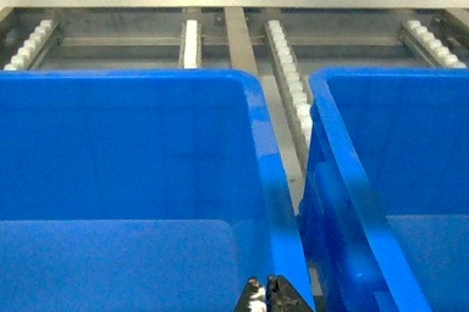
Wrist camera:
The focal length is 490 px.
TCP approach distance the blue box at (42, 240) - 29.6 centimetres
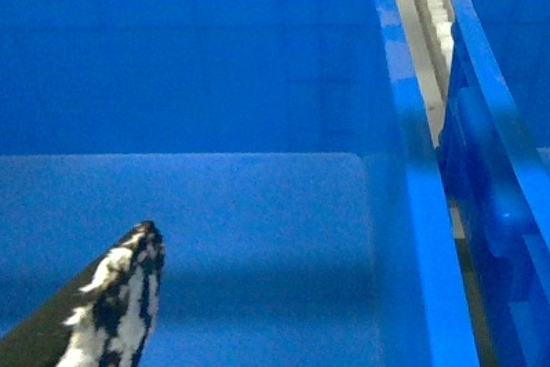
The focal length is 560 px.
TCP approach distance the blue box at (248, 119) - 31.8 centimetres
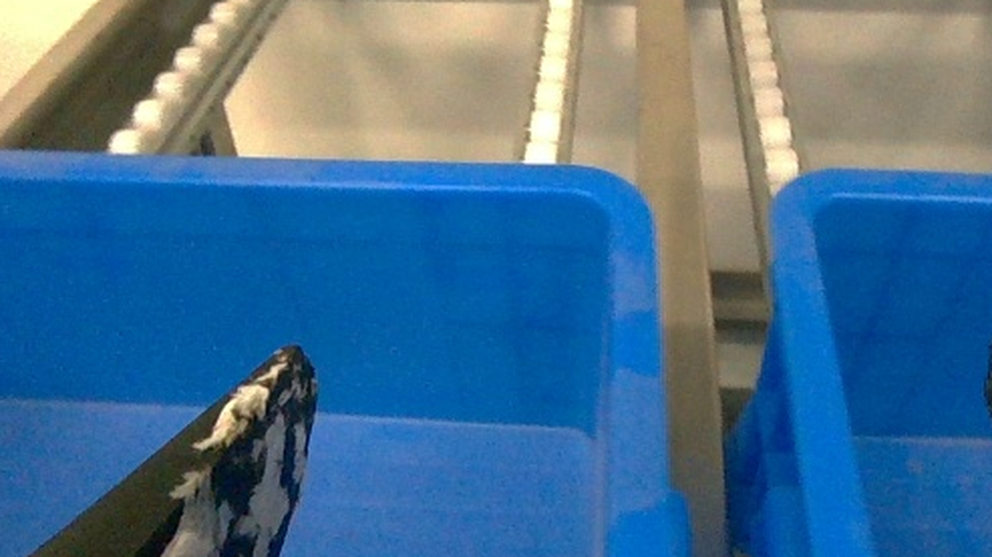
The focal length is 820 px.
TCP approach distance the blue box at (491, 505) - 16.8 centimetres
